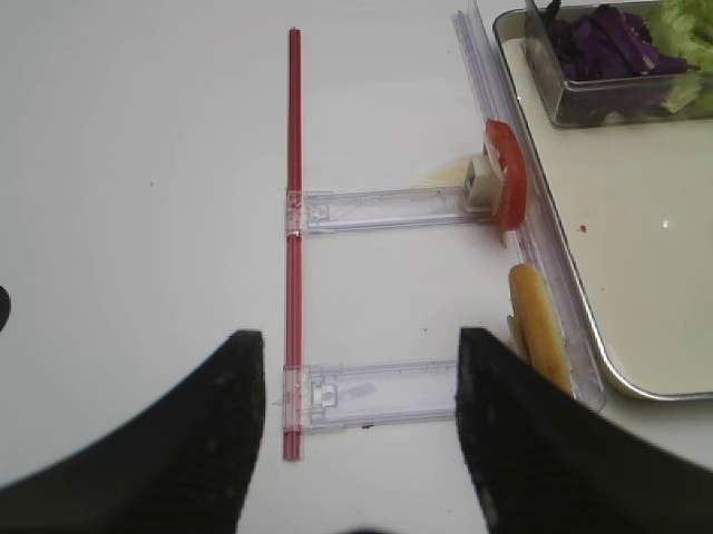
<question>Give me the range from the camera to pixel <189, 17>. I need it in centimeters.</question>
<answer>55.4</answer>
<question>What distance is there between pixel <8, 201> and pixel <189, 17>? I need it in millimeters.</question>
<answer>254</answer>
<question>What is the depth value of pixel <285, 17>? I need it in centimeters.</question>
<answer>55.0</answer>
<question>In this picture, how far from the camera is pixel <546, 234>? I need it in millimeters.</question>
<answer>395</answer>
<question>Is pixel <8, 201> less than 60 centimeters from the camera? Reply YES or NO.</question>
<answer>YES.</answer>
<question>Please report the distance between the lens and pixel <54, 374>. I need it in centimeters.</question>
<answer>34.8</answer>
